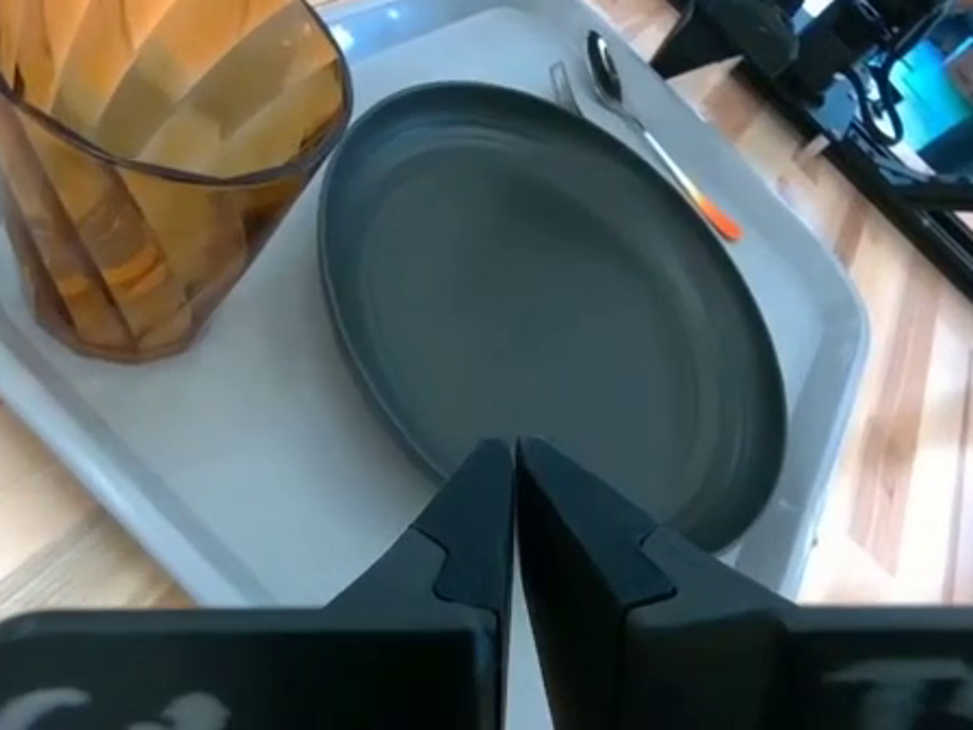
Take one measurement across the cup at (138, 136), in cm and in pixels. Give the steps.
Actual size ≈ 9.2 cm
Edges: (0, 169), (350, 86)
Size in pixels = √((350 − 0)² + (169 − 86)²) = 360 px
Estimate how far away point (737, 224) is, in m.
0.499
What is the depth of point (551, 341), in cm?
34.2
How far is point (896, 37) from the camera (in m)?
0.556
